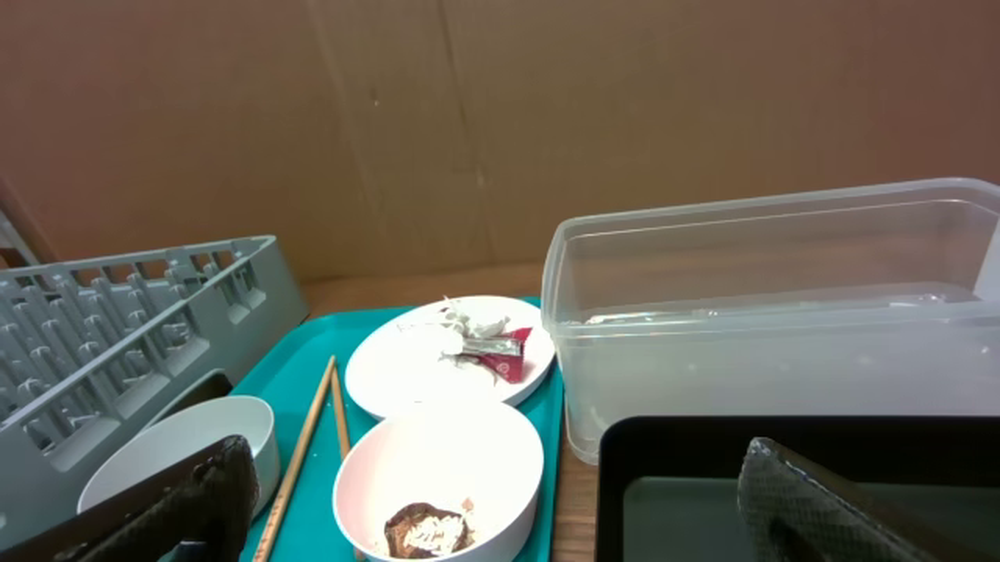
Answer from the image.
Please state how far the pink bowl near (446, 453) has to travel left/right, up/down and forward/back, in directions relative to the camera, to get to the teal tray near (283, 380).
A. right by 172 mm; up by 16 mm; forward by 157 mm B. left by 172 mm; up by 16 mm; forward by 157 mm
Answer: B. left by 172 mm; up by 16 mm; forward by 157 mm
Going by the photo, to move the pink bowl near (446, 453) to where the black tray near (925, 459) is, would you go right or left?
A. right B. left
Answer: A. right
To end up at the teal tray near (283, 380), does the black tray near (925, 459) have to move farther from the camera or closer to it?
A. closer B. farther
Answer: B. farther
